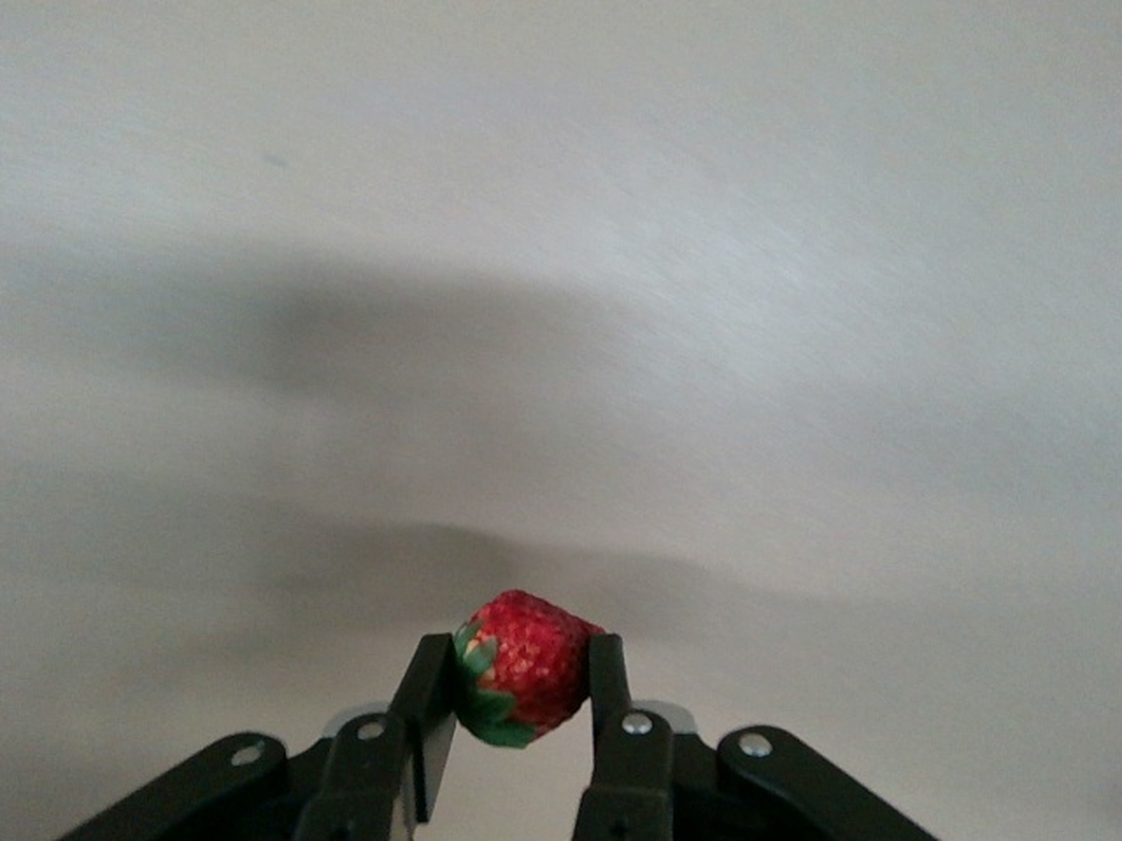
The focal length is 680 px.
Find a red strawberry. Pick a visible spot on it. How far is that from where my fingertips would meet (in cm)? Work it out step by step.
Where the fingertips would meet: pixel (520, 670), depth ≈ 16.4 cm
Red strawberry: pixel (523, 647), depth ≈ 13.9 cm
Ahead = object depth - fingertip depth = 13.9 - 16.4 = -2.5 cm
Right of the fingertips ≈ 0.2 cm
Down from the fingertips ≈ -1.4 cm
Total distance = sqrt(ahead^2 + right^2 + down^2) = sqrt((-2.5)^2 + 0.2^2 + (-1.4)^2) = 2.9 cm
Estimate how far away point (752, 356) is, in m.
0.20
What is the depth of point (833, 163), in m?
0.19
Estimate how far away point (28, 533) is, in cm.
19.7
